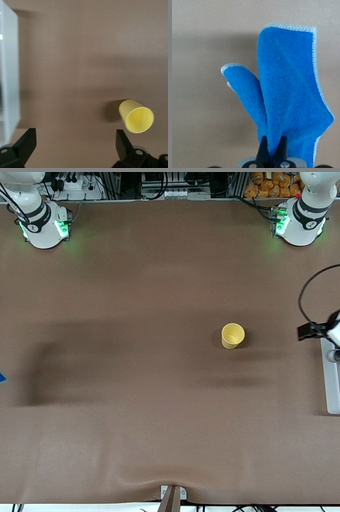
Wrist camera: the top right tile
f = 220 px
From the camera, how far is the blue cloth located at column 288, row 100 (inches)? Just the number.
7
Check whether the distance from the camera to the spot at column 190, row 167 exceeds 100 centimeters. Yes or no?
No.
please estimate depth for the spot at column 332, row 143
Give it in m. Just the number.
0.44
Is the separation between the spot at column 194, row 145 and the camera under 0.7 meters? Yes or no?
Yes.
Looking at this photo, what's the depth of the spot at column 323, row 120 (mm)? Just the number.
184
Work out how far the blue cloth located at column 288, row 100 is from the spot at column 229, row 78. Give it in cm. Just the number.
6
